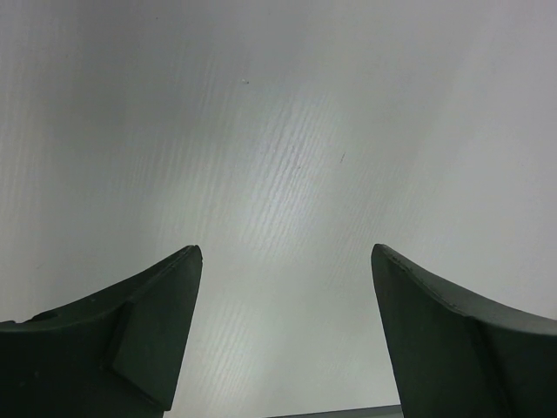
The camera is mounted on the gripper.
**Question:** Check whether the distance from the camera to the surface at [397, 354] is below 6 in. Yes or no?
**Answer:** Yes

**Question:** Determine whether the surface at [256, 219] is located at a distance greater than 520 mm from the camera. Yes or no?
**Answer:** No

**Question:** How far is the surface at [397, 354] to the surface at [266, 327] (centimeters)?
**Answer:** About 19.0 cm

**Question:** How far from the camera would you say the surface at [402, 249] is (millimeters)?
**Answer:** About 302 mm

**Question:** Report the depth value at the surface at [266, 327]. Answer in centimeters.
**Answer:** About 29.0 cm

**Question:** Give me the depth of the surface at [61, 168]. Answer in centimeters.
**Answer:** About 18.7 cm

